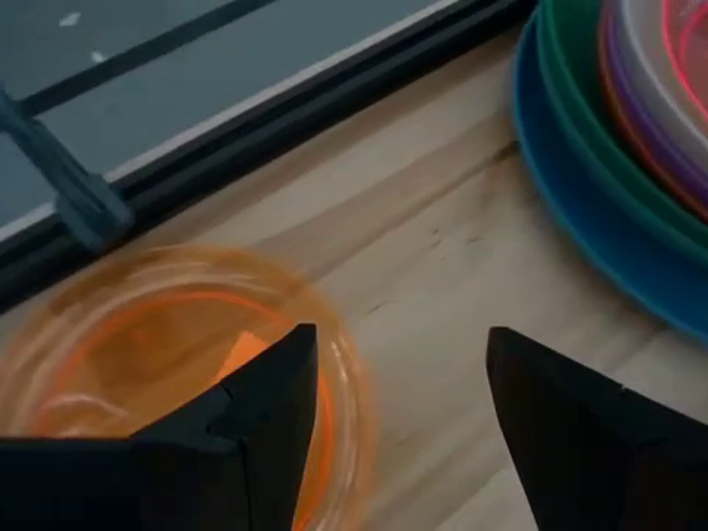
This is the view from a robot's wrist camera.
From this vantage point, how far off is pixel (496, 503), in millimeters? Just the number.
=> 183
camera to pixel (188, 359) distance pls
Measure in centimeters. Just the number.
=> 20.3
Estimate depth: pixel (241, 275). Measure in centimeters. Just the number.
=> 21.7
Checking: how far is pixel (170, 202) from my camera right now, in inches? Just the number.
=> 8.8
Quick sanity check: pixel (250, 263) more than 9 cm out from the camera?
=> Yes.
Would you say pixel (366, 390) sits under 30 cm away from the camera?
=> Yes.
